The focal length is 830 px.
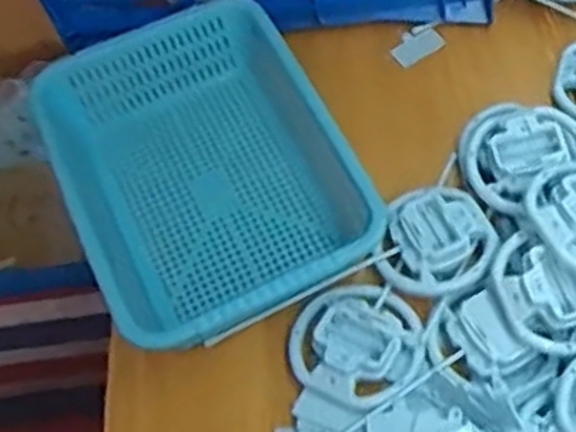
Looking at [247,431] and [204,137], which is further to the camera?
[204,137]

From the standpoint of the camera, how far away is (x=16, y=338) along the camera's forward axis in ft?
4.205

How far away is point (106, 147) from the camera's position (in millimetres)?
749

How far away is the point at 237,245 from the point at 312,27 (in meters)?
0.236

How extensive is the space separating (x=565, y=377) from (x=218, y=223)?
12.80 inches

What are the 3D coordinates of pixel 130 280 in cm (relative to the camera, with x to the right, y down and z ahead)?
(-13.1, 5.3, 70.9)

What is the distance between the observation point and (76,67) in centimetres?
74.6

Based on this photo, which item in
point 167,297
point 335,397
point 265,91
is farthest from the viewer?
point 265,91

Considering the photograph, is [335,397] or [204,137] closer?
[335,397]

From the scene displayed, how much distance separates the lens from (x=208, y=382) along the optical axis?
2.206 feet

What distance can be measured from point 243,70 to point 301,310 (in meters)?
0.246

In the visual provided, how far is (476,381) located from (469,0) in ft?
1.235

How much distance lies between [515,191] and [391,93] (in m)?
0.187

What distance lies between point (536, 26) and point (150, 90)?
38.6 cm

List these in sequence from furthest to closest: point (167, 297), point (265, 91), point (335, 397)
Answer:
point (265, 91), point (167, 297), point (335, 397)

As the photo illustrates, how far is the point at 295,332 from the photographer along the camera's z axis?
674mm

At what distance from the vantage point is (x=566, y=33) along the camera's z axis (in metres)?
0.810

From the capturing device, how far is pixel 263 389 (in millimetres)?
661

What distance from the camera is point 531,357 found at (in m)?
0.619

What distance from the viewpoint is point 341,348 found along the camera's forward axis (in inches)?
25.29

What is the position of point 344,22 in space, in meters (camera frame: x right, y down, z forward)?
(0.056, -0.192, 0.812)

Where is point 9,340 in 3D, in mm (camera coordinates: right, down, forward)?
(-412, 184, 1285)

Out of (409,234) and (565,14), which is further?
(565,14)
